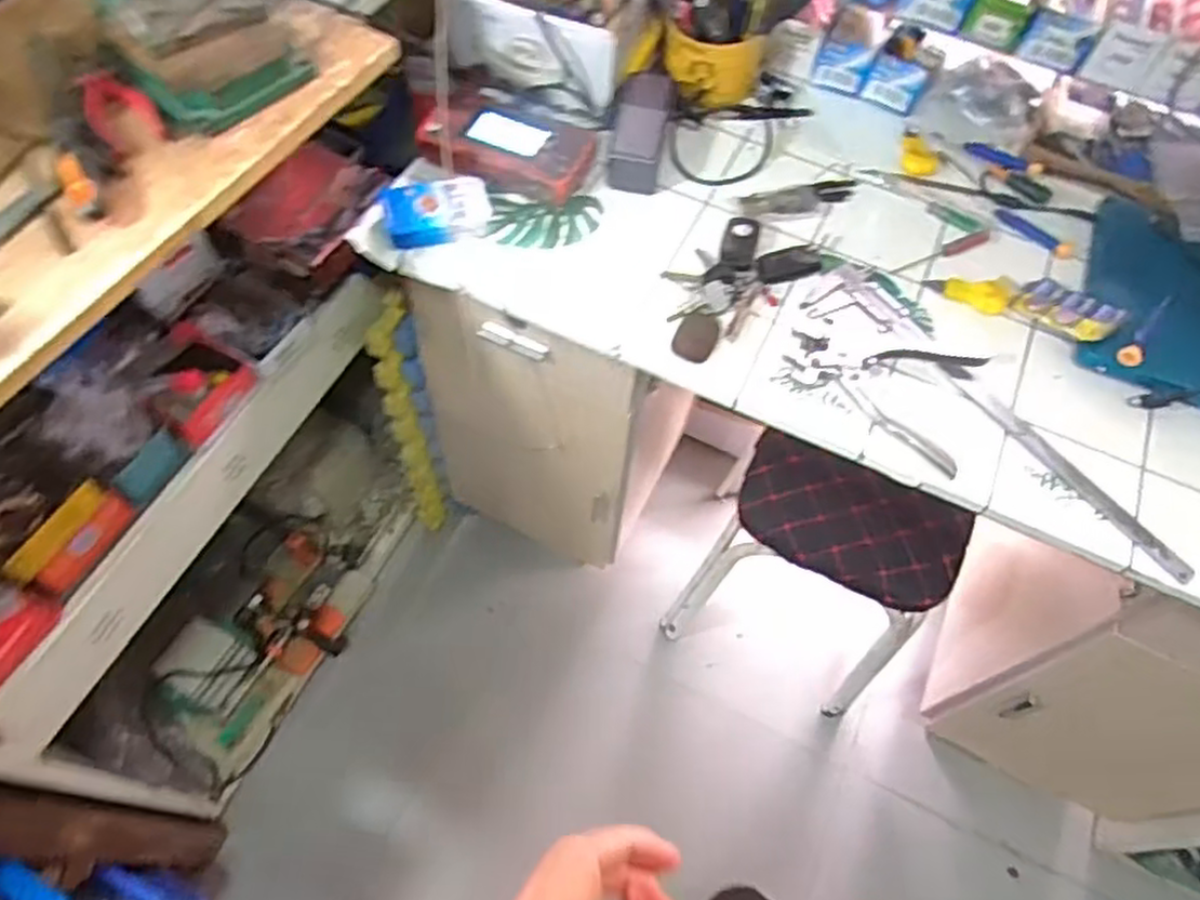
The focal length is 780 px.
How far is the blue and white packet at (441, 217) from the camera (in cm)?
77.5
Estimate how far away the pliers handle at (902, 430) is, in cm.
69.0
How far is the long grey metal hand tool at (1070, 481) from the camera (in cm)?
68.4
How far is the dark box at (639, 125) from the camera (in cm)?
83.5
